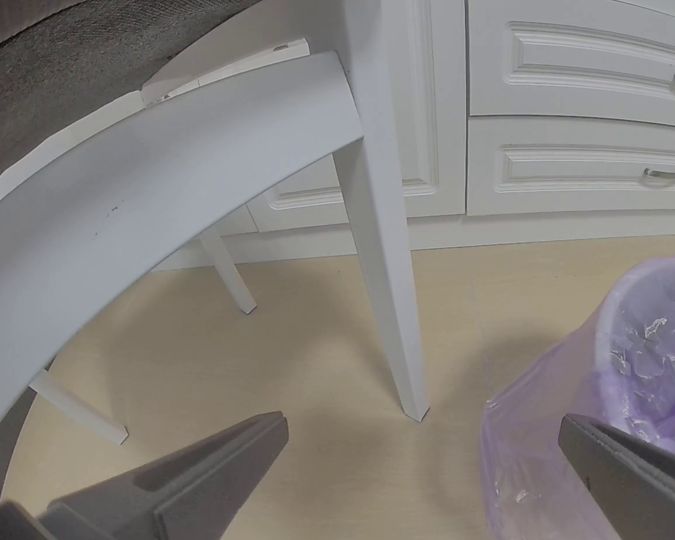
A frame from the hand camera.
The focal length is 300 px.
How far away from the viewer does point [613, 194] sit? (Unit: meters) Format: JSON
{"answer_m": 0.392}
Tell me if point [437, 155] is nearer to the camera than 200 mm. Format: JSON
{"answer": false}
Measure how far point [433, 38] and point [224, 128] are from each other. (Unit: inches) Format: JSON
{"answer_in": 15.2}
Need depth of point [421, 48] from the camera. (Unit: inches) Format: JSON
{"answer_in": 13.2}
